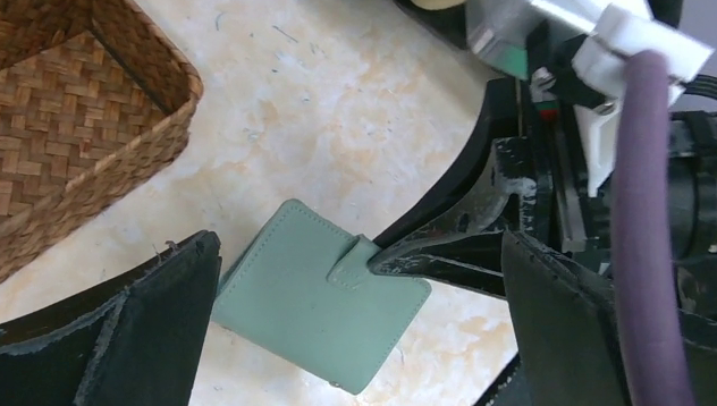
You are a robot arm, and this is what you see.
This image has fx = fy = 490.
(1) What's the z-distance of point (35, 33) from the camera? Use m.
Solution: 0.295 m
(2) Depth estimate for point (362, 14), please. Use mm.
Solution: 451 mm
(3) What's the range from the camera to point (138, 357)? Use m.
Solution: 0.096 m
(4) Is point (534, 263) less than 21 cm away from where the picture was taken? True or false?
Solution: True
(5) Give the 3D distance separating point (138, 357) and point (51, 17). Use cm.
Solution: 28.7 cm
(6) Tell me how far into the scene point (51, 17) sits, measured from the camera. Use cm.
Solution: 29.5 cm
